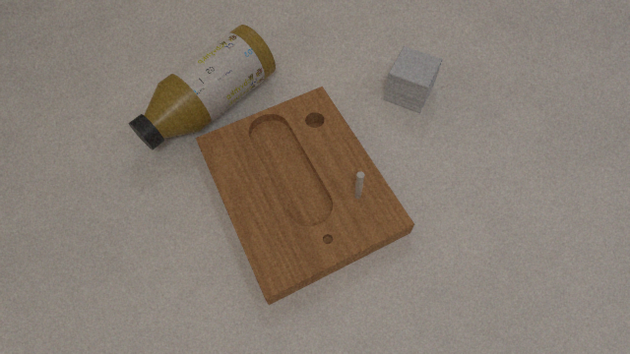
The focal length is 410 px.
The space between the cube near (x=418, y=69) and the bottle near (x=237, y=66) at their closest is 4 in.
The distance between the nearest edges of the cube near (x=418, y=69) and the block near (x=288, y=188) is 2 in.
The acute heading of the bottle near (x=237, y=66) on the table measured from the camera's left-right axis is 47°.
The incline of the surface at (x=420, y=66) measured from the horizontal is 0°.
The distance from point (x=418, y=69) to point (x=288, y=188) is 6 in.
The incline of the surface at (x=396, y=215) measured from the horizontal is 0°.
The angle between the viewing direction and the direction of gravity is 29°.
